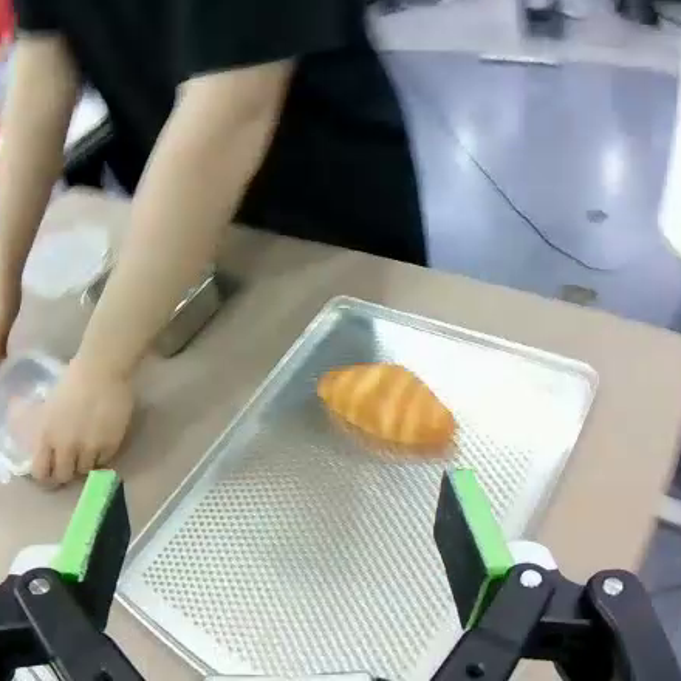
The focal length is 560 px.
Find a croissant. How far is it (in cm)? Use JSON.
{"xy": [389, 403], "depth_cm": 47.8}
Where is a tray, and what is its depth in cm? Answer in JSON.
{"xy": [297, 559], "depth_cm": 44.8}
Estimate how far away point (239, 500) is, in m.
0.510
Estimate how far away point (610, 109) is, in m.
2.254
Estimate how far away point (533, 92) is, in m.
2.547
